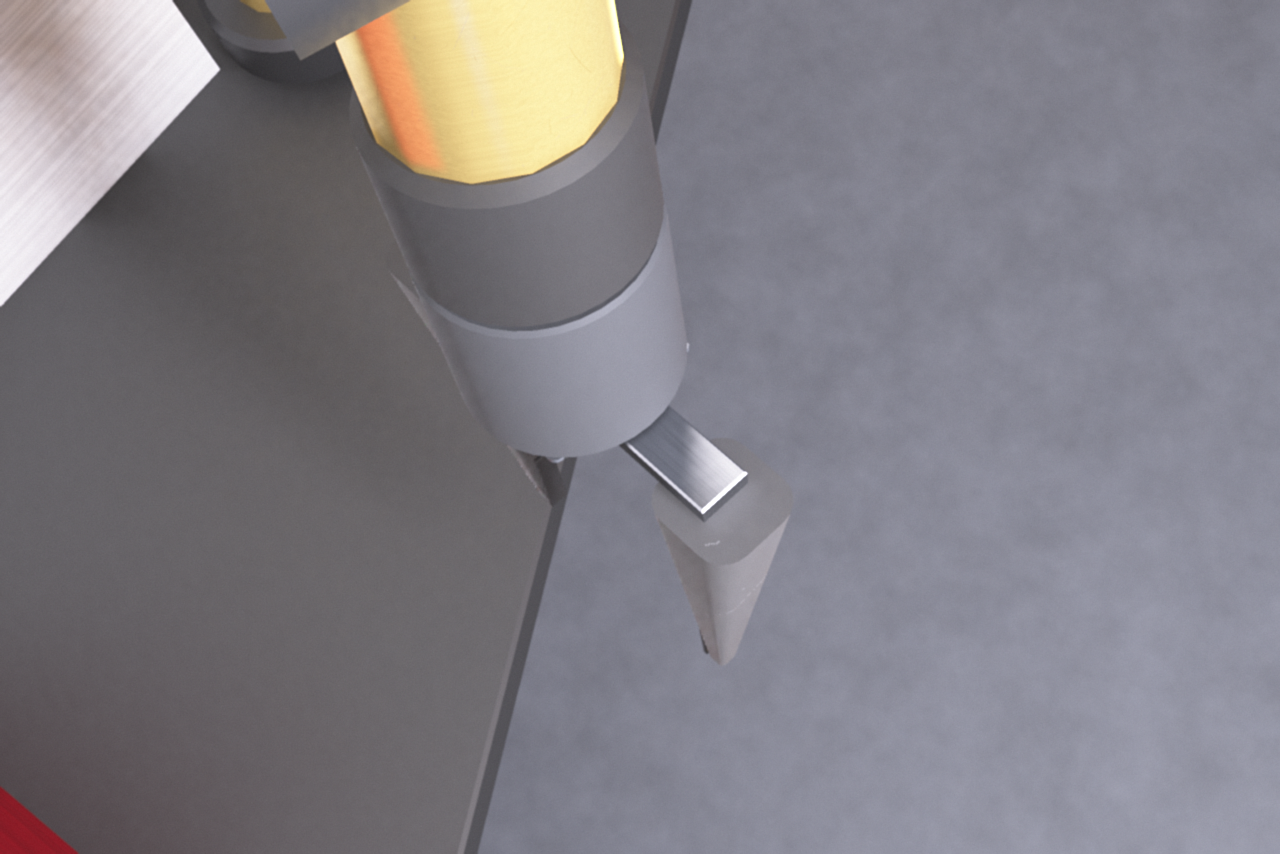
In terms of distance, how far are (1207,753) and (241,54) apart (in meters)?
0.917

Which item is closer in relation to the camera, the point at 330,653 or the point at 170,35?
the point at 330,653

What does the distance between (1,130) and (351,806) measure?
316 millimetres

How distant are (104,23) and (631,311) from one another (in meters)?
0.409

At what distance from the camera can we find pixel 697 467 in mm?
340

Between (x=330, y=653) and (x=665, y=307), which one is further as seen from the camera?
(x=330, y=653)

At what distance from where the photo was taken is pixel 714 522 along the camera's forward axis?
33.9 cm

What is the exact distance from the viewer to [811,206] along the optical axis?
4.387ft

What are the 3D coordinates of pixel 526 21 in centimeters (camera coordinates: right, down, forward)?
(-1.8, -6.6, 23.3)

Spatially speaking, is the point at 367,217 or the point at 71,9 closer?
the point at 71,9

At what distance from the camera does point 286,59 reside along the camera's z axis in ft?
2.167

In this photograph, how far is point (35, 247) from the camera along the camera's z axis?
660 mm

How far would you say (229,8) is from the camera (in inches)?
25.98

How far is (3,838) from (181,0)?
400 millimetres

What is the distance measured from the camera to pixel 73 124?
63.4 cm

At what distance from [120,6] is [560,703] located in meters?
0.750

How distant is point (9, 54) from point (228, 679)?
0.884 ft

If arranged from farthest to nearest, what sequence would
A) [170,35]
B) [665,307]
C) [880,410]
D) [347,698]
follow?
[880,410] → [170,35] → [347,698] → [665,307]

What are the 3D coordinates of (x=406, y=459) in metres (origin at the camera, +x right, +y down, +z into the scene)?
(-0.101, 0.014, 0.622)

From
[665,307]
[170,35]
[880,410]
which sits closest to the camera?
[665,307]

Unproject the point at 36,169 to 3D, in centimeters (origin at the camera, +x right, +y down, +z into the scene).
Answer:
(-26.5, -11.3, 63.2)

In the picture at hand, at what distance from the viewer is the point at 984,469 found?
49.04 inches

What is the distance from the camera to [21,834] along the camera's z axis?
21.97 inches
